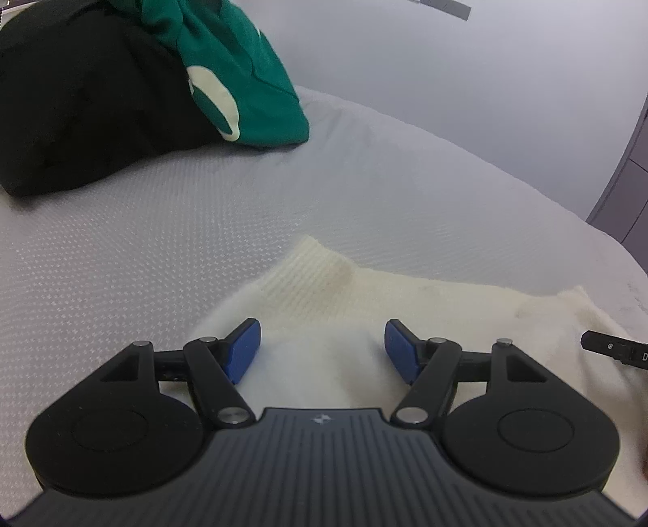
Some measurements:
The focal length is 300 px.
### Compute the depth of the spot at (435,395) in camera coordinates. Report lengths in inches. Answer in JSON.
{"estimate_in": 2.6}

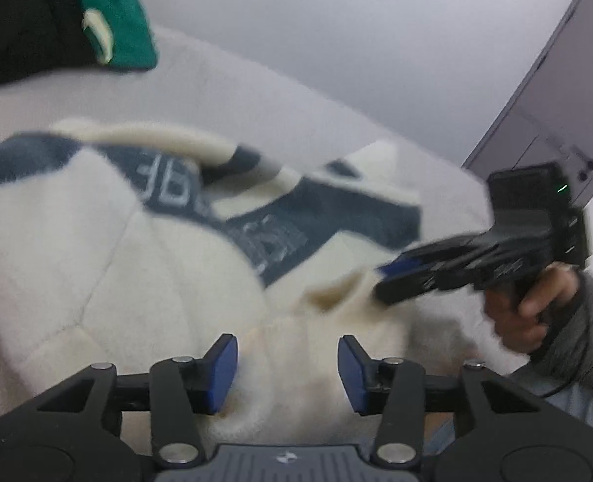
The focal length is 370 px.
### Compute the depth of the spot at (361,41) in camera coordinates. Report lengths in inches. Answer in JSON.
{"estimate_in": 70.4}

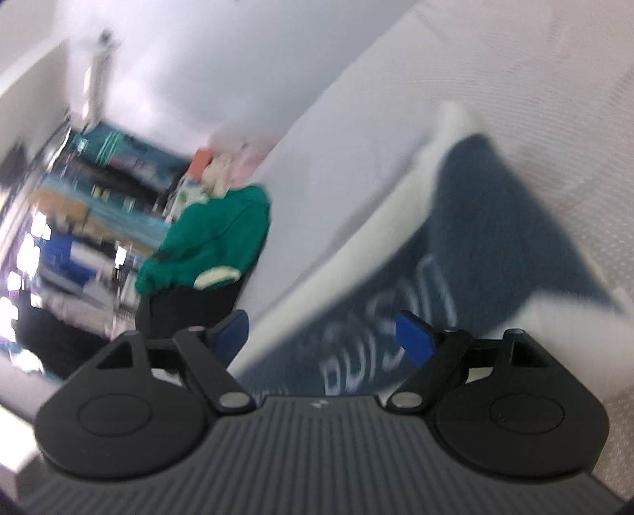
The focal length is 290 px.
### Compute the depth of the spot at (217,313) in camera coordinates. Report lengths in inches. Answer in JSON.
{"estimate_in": 25.0}

